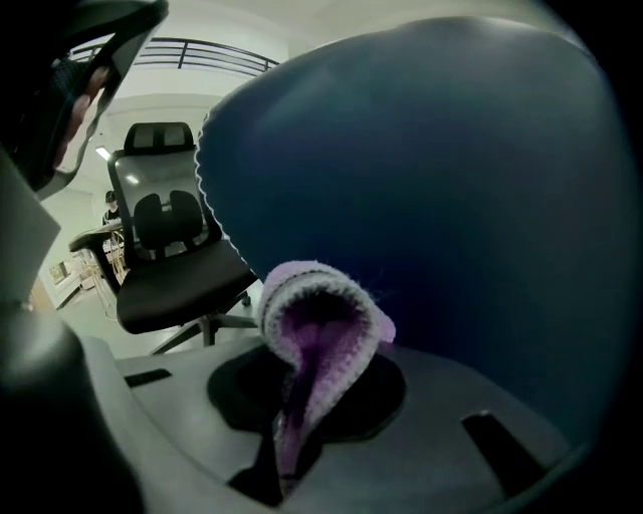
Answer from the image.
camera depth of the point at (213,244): 66 centimetres
